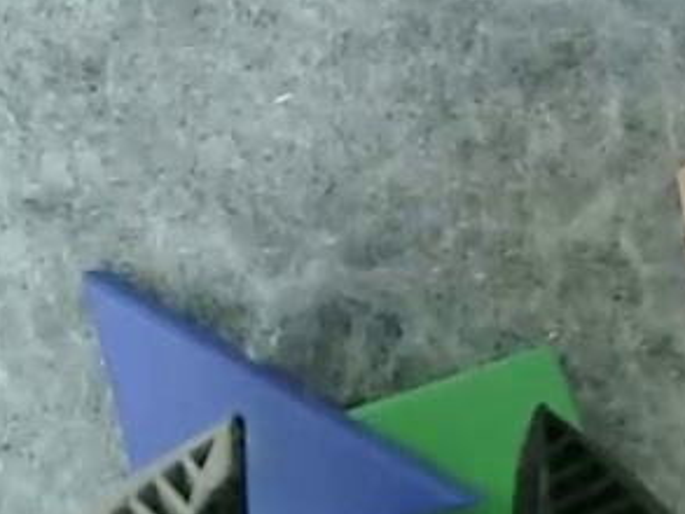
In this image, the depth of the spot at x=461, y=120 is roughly 0.173 m.
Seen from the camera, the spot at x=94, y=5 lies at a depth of 0.177 m.
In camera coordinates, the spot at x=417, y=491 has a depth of 0.145 m.
